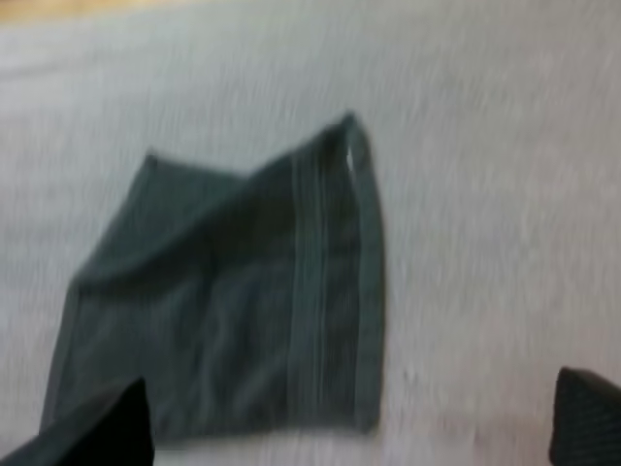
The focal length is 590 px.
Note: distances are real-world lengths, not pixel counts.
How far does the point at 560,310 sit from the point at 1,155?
20.19 inches

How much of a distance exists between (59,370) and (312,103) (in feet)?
0.966

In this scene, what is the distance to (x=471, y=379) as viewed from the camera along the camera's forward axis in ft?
1.229

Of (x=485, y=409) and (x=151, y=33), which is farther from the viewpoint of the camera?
(x=151, y=33)

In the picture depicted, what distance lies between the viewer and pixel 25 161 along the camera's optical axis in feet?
1.835

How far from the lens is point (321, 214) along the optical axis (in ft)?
1.464

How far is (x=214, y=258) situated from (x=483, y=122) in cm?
22.8

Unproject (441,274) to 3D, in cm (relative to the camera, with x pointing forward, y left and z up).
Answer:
(40.7, -8.5, -2.2)

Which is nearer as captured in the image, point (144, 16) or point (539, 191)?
point (539, 191)

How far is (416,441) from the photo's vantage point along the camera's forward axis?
1.212 feet

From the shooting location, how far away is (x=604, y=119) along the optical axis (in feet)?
1.375

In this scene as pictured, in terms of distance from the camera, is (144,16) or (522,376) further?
(144,16)

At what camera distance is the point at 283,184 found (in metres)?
0.466

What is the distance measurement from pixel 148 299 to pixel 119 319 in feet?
0.093

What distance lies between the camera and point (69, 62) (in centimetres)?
58.9

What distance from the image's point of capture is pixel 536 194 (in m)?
0.411

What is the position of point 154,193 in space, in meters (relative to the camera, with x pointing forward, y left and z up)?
(0.500, 0.137, 0.041)

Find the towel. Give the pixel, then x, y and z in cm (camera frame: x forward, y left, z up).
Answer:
(234, 302), at (44.0, 6.2, -4.5)
